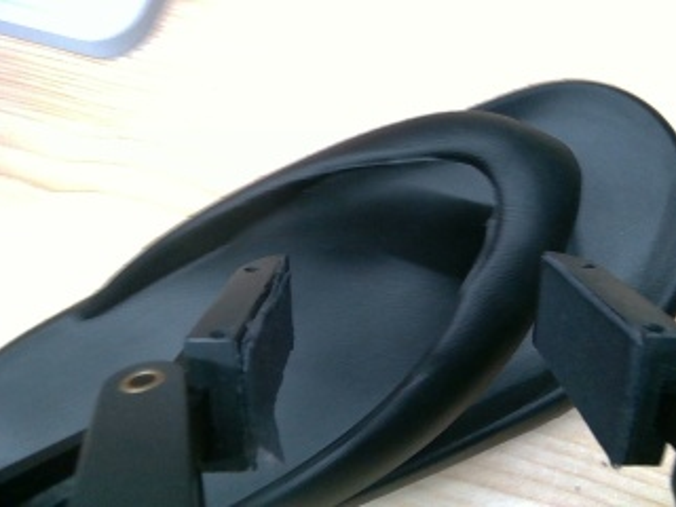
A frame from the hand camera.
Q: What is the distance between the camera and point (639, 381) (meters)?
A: 0.07 m
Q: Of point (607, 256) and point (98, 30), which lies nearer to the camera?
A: Point (607, 256)
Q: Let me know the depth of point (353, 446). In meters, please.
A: 0.12 m
